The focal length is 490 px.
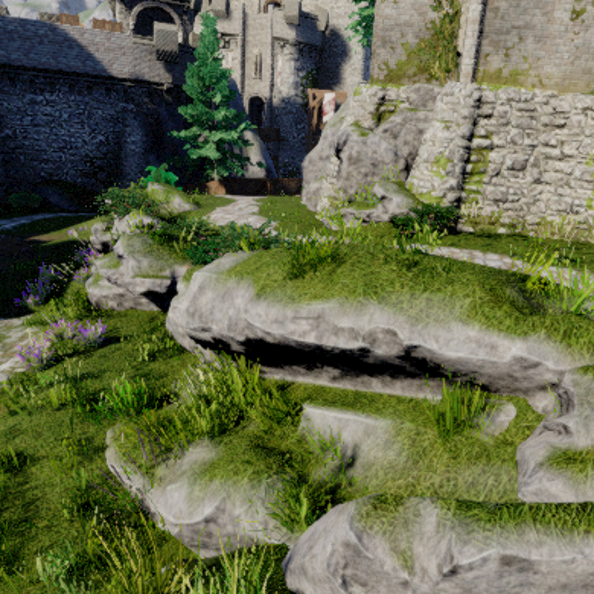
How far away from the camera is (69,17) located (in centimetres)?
3381

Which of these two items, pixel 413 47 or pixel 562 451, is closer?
pixel 562 451

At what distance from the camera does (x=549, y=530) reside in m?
2.71

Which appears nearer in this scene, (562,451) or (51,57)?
(562,451)

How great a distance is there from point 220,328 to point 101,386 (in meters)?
3.42

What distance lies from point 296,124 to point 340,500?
161 ft

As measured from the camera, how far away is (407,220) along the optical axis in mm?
13084

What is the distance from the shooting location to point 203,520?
19.5ft

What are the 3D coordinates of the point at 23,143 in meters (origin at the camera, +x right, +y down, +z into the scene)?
(-16.38, -9.46, 32.50)

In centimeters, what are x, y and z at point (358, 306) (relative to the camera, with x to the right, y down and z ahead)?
(82, 12, 613)

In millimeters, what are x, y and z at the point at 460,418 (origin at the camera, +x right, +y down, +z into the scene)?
(1928, 1406, 5490)

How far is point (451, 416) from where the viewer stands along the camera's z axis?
16.7 ft

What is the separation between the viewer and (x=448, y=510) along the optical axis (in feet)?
10.0

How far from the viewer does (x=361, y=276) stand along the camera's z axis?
6.47 meters

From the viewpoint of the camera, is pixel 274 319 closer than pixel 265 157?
Yes

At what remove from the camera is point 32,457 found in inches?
326

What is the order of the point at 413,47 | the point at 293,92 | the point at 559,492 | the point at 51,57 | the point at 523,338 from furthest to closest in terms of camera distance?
the point at 293,92 > the point at 51,57 > the point at 413,47 > the point at 523,338 > the point at 559,492

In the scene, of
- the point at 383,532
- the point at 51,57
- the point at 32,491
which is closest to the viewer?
the point at 383,532

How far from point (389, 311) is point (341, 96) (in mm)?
46692

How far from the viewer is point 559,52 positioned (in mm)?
13716

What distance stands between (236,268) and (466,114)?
976 cm

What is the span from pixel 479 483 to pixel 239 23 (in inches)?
2035

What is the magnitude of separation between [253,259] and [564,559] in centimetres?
675
